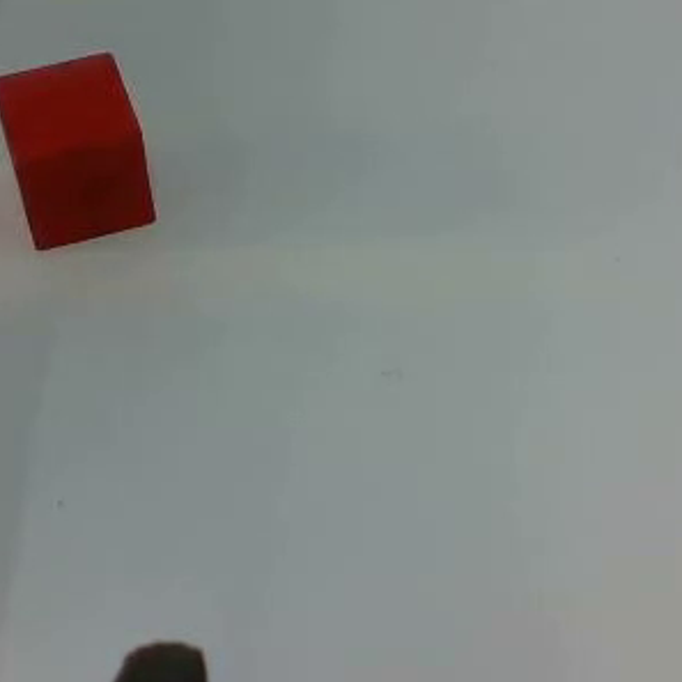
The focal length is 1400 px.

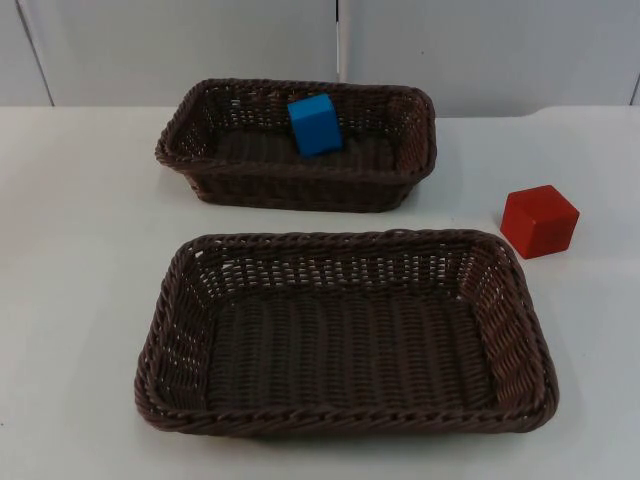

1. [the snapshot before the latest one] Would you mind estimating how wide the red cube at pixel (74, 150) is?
about 49mm
